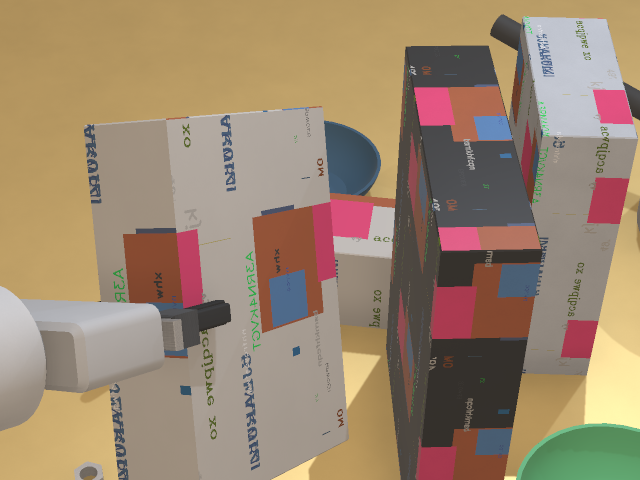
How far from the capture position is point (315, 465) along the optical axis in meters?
0.900

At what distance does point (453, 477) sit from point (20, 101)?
657 mm

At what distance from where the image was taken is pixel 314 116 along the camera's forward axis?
2.536 feet

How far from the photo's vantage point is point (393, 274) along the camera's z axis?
91.5cm

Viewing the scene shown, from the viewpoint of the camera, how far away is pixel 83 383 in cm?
57.8

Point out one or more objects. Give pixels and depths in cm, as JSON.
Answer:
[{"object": "box", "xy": [458, 269], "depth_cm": 66.5}]

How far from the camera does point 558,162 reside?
835 millimetres

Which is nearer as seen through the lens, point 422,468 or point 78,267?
point 422,468

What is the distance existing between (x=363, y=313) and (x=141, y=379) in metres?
0.338

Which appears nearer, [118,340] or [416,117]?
[118,340]

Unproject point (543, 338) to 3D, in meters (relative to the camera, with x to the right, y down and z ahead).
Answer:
(0.167, 0.074, 0.943)

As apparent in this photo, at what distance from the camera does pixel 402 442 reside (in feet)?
2.863

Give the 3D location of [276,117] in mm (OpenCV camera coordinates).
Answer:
(-25, -72, 738)

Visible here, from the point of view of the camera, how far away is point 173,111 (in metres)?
1.228

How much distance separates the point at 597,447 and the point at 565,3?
0.655 metres

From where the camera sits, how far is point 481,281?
672 mm

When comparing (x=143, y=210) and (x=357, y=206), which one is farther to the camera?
(x=357, y=206)

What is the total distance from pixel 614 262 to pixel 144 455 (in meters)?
0.521
